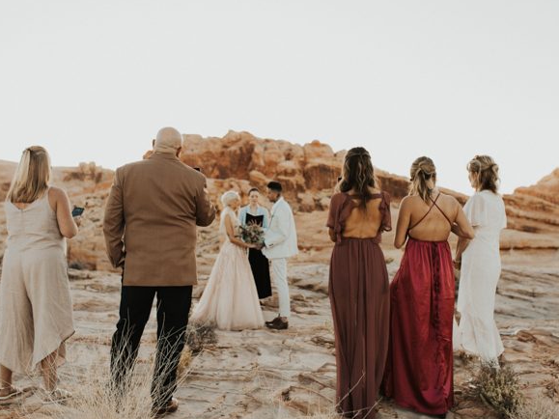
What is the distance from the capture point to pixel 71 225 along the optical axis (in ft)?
13.0

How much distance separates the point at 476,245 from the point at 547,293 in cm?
941

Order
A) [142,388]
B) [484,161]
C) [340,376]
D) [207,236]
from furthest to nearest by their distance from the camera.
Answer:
[207,236], [484,161], [340,376], [142,388]

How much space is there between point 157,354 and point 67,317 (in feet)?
3.02

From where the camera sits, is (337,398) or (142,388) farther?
(337,398)

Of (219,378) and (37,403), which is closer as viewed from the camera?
(37,403)

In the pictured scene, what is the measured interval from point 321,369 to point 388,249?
22298mm

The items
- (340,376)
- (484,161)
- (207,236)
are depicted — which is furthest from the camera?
(207,236)

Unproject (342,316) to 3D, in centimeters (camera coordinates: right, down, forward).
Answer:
(54, 92, 412)

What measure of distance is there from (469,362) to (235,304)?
12.1 ft

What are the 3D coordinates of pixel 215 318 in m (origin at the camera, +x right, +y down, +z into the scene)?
(-1.04, 1.78, 7.83)

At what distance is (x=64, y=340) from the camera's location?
4.12 metres

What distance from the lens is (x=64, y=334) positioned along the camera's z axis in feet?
13.3

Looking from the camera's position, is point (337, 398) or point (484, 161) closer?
point (337, 398)

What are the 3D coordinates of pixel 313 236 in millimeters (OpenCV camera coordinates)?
(2076, 1629, 29207)

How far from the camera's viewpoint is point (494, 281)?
16.7 feet

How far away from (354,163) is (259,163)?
142 feet

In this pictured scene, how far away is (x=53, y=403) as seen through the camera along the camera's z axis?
3845 mm

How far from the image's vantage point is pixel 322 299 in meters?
11.5

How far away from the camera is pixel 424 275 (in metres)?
4.33

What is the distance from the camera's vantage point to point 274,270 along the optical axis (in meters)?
7.97

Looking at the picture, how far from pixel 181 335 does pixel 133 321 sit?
0.39m

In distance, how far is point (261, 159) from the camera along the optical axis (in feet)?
155
